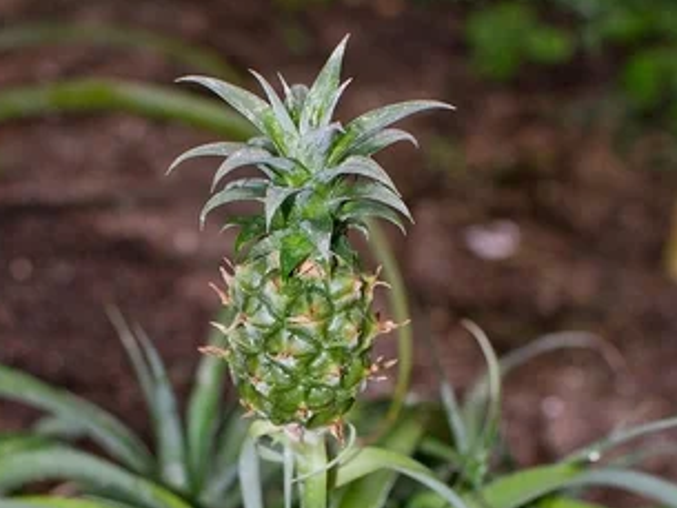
- Next: overall length of the small unripe pineapple @ (302, 245). I need it in cm.
- about 17.7cm
- Report the depth value at the small unripe pineapple @ (302, 245). I need it in cm.
- about 101.0cm
- width of the pineapple crown leaves @ (309, 156)? I need it in cm.
- about 10.6cm
- Tell me if the small unripe pineapple @ (302, 245) would slide into a 16cm opening without touching the sides. Reply YES or NO.
- YES
